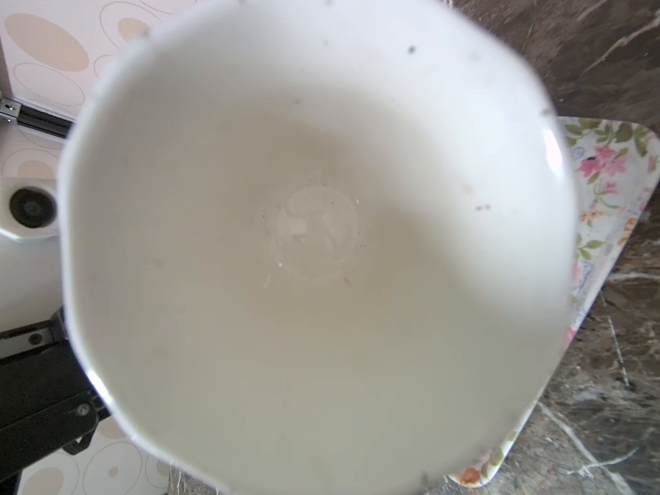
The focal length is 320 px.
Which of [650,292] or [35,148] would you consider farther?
[35,148]

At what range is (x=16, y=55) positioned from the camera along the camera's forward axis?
0.517 meters

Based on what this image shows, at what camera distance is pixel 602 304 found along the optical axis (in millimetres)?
173

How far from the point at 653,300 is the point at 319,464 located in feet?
0.616

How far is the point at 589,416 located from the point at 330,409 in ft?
0.569

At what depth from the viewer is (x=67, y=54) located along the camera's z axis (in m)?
0.517

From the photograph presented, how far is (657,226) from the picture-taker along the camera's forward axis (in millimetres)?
163

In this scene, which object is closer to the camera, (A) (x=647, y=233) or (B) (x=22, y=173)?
(A) (x=647, y=233)

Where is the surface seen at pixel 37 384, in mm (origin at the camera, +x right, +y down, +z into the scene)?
(-149, 65, 155)

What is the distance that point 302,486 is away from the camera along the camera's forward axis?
0.060 metres

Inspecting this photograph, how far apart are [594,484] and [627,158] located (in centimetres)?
15.9

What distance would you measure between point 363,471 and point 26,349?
0.191 m

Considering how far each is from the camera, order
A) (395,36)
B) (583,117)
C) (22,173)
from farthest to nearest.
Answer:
(22,173) > (583,117) > (395,36)

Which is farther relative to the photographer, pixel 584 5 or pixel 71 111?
pixel 71 111

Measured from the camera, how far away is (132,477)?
0.654 meters

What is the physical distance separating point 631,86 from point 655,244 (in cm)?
8.4

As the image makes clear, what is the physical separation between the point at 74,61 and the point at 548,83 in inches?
27.14

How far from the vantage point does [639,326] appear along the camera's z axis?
16.1cm

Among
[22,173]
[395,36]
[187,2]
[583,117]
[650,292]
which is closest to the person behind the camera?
[395,36]

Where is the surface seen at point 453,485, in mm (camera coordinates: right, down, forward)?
(83, 150, 213)

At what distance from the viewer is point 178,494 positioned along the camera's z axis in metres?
0.587

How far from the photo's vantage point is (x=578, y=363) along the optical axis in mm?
176

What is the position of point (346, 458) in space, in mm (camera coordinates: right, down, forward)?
(3, 41, 65)
